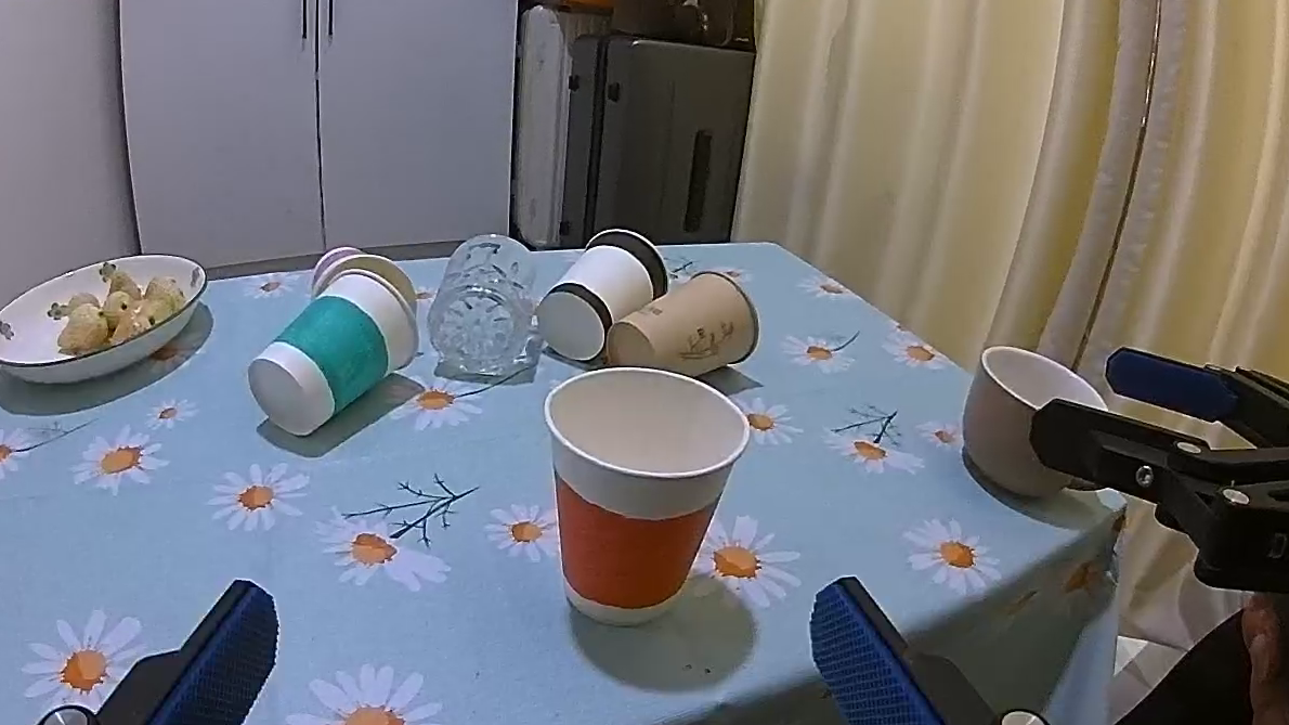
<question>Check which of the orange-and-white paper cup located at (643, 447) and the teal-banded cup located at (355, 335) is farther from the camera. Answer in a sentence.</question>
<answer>Of the orange-and-white paper cup located at (643, 447) and the teal-banded cup located at (355, 335), the more remote from the camera is the teal-banded cup.</answer>
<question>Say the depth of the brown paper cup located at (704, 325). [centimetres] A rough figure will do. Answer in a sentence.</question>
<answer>Looking through the camera, the brown paper cup located at (704, 325) is about 42 cm away.</answer>
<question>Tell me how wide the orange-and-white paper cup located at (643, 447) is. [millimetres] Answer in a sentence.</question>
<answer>The real-world width of the orange-and-white paper cup located at (643, 447) is close to 62 mm.</answer>
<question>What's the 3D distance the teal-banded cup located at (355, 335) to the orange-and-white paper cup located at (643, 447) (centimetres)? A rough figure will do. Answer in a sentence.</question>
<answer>The orange-and-white paper cup located at (643, 447) lies at a distance from the teal-banded cup located at (355, 335) of about 19 cm.</answer>
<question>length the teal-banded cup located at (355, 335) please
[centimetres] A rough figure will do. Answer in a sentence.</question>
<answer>Measured along its longest side, the teal-banded cup located at (355, 335) is about 11 cm.</answer>
